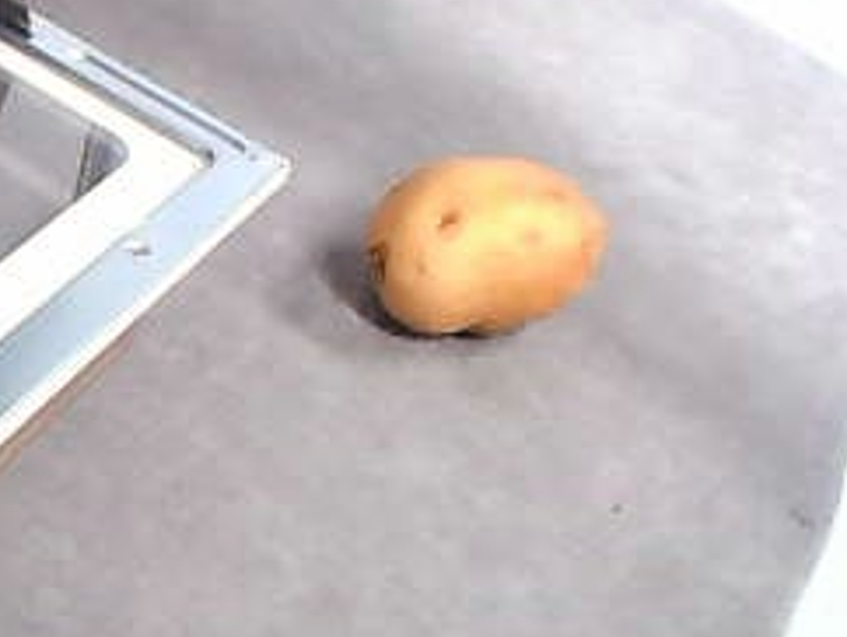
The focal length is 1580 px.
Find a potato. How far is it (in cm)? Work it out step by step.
Pixel: (484, 246)
Edges: (365, 245), (603, 245)
Apparent span = 603 - 365 = 238 px
Actual span ~ 8.7 cm
Distance = focal length * actual span / apparent span = 1580 * 8.7 / 238 = 57.8 cm
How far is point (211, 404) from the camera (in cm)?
52.4
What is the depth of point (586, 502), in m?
0.554
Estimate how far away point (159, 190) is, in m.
0.514
